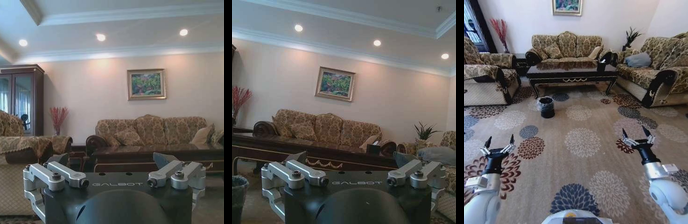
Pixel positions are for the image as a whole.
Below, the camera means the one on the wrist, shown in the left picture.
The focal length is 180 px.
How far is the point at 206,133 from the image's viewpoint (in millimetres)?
2985

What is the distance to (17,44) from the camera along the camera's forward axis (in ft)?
11.73

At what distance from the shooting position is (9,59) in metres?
3.83

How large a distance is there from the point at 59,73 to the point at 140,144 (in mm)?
2261

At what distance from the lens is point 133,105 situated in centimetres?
382.8

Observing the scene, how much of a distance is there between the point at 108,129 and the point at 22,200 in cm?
215.9

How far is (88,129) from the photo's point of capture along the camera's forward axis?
3.76 m

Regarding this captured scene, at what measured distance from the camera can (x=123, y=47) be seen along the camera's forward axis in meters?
3.95

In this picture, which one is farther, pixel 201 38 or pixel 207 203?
pixel 201 38

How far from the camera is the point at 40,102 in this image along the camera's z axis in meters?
3.69

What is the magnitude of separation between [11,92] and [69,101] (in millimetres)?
1135

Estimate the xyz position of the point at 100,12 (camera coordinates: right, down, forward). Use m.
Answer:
(-0.180, -1.602, 2.969)

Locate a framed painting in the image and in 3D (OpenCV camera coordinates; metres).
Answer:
(147, 84), at (0.725, -0.565, 3.871)

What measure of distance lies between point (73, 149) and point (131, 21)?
2292 millimetres

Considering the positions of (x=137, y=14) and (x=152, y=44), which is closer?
(x=137, y=14)

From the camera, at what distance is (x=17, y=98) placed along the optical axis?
3463mm

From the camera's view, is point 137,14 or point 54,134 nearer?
point 137,14

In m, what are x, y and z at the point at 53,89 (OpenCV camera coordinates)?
(-1.255, -0.473, 3.874)
